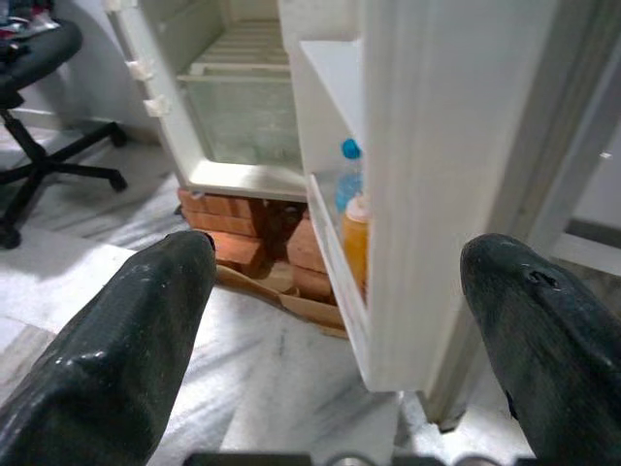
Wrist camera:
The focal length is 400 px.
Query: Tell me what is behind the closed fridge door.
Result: The fridge door is actually open, not closed.
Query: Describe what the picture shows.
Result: Two dark gripper fingers reach toward an open white fridge with bottles in its door, raised on reddish bricks over a pale floor, with part of a black office chair to the left.
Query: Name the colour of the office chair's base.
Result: The chair's base is black.
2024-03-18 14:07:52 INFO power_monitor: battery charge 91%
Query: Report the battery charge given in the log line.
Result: 91%
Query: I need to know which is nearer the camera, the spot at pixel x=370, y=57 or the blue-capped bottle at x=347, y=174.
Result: the spot at pixel x=370, y=57
